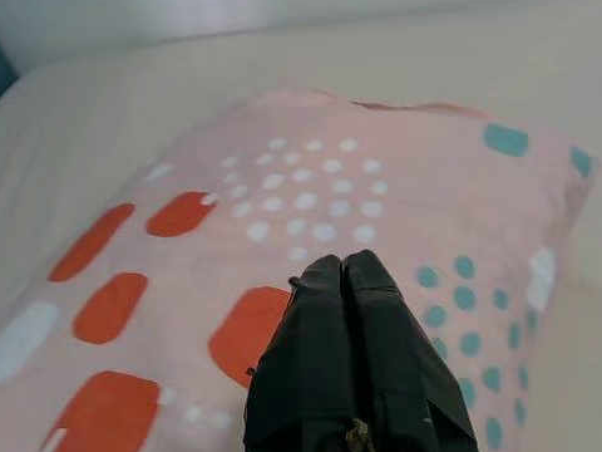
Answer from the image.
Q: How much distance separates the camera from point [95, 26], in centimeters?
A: Around 84.9 centimeters
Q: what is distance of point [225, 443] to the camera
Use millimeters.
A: Around 227 millimeters
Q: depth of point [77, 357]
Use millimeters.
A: Around 271 millimeters
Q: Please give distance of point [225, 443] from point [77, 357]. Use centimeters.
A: Around 10.0 centimeters
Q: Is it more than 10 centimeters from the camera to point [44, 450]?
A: Yep
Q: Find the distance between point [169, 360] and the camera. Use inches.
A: Around 10.2 inches
